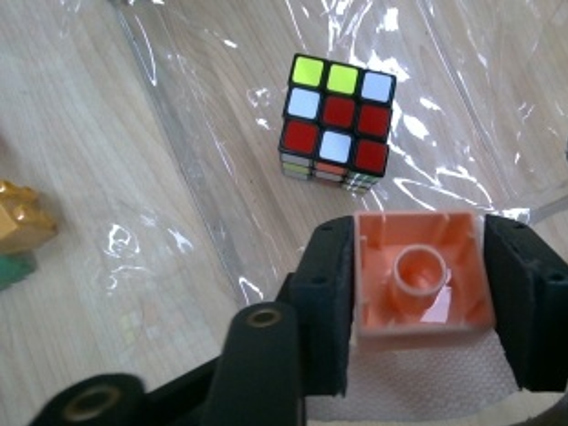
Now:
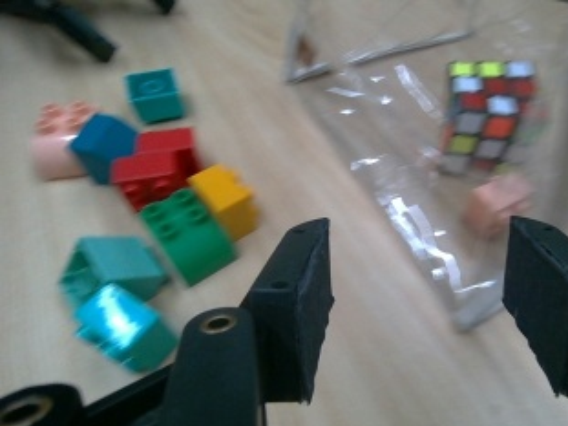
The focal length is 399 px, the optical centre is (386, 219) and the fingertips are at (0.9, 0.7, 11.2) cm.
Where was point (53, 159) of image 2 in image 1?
out of view
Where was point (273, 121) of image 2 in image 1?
[89, 81]
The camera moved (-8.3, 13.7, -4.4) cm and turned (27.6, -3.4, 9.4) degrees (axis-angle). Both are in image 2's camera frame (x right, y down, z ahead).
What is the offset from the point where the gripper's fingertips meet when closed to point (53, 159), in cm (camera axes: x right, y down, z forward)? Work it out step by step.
Same point in image 1: out of view, so can't triangulate
Depth: about 24.0 cm
Right of the camera: about -20.2 cm
Down from the camera: about -3.6 cm
From the fingertips = (right, down, depth) - fingertips = (-20.2, -3.6, 24.0) - (0.9, 0.7, 11.2) = (-21.1, -4.3, 12.8) cm
Between the fingers? no
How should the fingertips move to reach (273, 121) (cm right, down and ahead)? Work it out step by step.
Same point in image 1: (89, 81)
Lens distortion: small
With the camera's turn undone = (89, 81) rotated by (-27.6, 3.4, -9.4) degrees = (127, 325)
Disparity in y = 325 - 121 = 204 px
Pixels from centre = 325 - 219 = 106 px
Depth = (focal length * move down - pixels from centre * move ahead) / disparity = (399 * 13.7 - 106 * (-4.4)) / 204 = (5466.3 - (-466.4)) / 204 = 5932.7 / 204 = 29.1 cm
Right of the camera = (x - centre x) * depth / focal length = (273 - 386) * 29.1 / 399 = -8.2 cm
Down from the camera = (y - centre y) * depth / focal length = (121 - 219) * 29.1 / 399 = -7.1 cm
From the fingertips = (right, down, depth) - fingertips = (-8.2, -7.1, 29.1) - (0.9, 0.7, 11.2) = (-9.1, -7.8, 17.9) cm
Between the fingers? no
